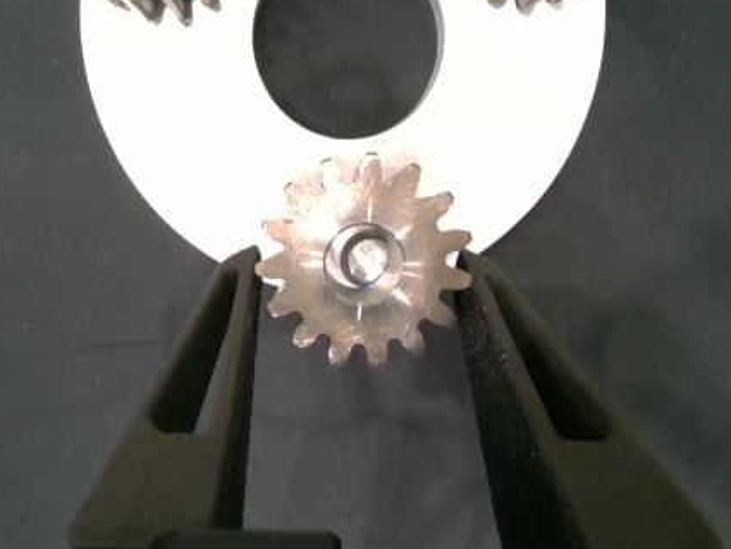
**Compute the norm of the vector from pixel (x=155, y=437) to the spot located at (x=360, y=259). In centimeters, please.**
5.1 centimeters

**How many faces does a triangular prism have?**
A triangular prism has five faces.

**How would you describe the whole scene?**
Two dark gripper fingers reach up from the bottom of the view, with a toothed metal gear between their tips. Behind it is a bright white disc with a round hole in the middle, and bits of other toothed metal parts show at the top edge. The surface underneath is dark and plain.

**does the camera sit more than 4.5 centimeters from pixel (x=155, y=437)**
yes

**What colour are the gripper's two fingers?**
Black

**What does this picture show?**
A shiny metal gear sits between the tips of two black gripper fingers, in front of a white ring-shaped disc.

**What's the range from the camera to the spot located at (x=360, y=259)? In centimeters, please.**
10.8 centimeters

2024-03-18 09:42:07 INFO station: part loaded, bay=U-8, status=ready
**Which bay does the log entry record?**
The log entry records bay U-8.

